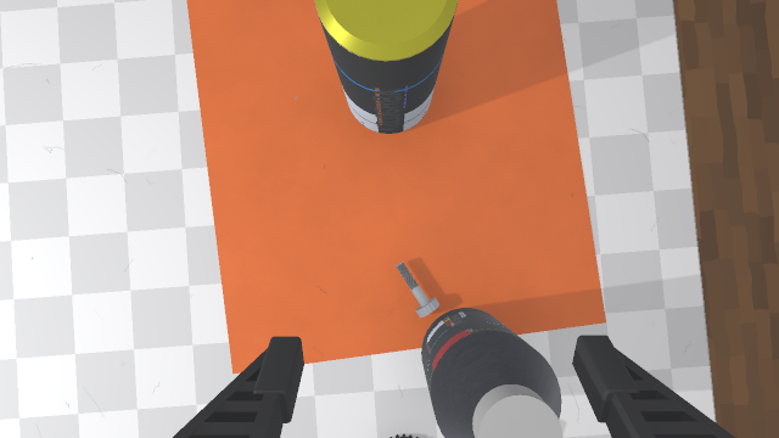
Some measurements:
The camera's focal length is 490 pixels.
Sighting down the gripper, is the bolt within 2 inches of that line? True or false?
false

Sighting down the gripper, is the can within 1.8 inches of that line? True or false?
false

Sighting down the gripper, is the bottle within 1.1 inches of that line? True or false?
false

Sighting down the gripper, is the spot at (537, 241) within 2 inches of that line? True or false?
false

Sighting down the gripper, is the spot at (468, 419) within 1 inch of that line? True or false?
false

